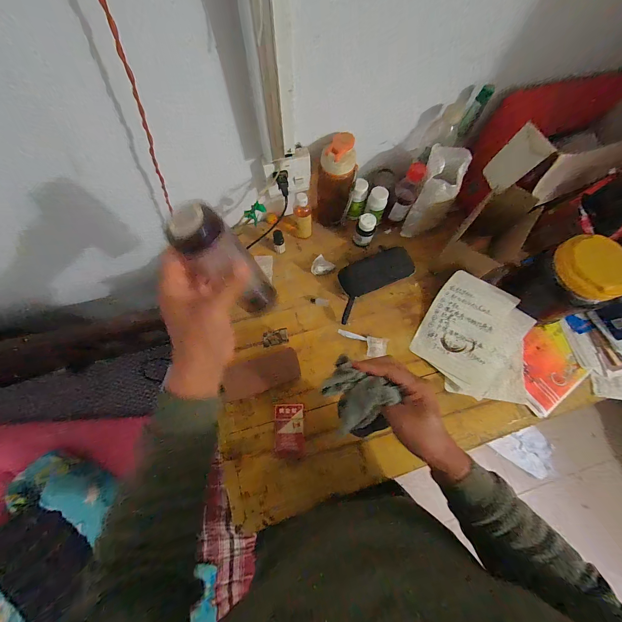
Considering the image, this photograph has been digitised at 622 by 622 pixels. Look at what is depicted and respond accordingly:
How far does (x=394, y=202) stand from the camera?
1.940ft

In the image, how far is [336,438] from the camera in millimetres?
506

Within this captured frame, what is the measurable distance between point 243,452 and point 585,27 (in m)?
0.822

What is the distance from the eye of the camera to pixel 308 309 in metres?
0.566

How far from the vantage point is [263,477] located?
477 mm

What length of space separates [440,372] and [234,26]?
60.0 cm

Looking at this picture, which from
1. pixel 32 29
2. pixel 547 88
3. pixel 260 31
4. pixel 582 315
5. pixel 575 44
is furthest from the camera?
pixel 582 315

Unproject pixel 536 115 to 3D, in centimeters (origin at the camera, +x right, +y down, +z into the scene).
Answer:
(38.5, -33.3, 45.8)

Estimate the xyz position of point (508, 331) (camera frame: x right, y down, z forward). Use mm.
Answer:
(395, 40, 536)

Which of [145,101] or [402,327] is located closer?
[145,101]

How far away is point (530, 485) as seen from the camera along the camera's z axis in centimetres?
129.2

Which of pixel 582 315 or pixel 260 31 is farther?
pixel 582 315

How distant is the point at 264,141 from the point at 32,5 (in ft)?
0.970

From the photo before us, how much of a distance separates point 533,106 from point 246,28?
47.7 cm

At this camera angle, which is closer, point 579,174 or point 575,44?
point 575,44

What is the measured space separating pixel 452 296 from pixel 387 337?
161 mm

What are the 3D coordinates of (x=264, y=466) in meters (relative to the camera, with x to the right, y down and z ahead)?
(-0.083, 0.280, 0.484)

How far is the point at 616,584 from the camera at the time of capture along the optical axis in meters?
1.481

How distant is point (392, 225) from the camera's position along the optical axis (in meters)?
0.621

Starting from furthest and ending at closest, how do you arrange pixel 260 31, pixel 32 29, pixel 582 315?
pixel 582 315
pixel 32 29
pixel 260 31

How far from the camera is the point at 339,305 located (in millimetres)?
566

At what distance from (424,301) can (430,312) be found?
1.12 inches

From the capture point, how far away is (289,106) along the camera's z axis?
1.293ft
